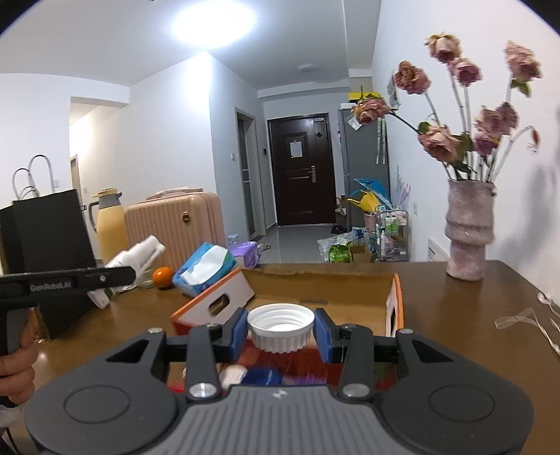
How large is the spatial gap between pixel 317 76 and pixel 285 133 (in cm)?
132.8

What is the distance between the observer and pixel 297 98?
433.3 cm

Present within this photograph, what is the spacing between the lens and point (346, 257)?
8.650 feet

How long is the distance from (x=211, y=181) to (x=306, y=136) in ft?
8.278

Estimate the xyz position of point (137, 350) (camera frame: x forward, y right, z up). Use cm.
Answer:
(7.7, -5.0, -3.4)

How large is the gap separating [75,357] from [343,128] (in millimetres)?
3200

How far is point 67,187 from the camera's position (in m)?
2.125

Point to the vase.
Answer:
(467, 230)

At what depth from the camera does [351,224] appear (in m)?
3.233

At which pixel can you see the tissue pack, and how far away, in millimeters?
(205, 268), 587 millimeters

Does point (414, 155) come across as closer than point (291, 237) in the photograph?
Yes

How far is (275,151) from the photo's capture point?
4.785 metres

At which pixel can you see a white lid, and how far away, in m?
(281, 327), 0.130 m

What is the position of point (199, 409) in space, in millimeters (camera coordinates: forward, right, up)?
(48, -18, -34)

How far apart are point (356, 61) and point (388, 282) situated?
11.802 feet

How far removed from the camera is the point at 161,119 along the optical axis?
278.4 centimetres

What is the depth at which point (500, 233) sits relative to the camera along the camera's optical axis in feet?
2.012

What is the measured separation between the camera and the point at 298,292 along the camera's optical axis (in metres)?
0.535

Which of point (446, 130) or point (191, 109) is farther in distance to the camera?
point (191, 109)

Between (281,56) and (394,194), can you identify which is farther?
(281,56)
